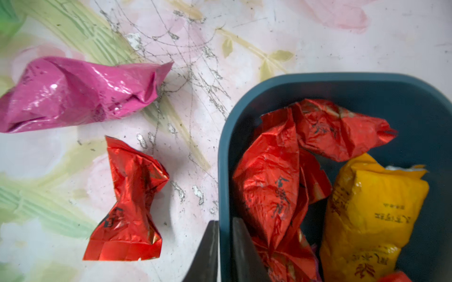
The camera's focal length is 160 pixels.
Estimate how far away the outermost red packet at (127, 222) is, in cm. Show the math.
Actual size ≈ 8.2 cm
Edges: (120, 260), (140, 152)
Size in the image = √((140 − 120)² + (260 − 152)²) = 110 px
Distance from the camera = focal length × actual size / size in the image = 160 × 8.2 / 110 = 11.9 cm
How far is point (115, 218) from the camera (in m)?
0.118
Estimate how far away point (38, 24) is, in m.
0.159
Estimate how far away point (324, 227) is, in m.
0.139
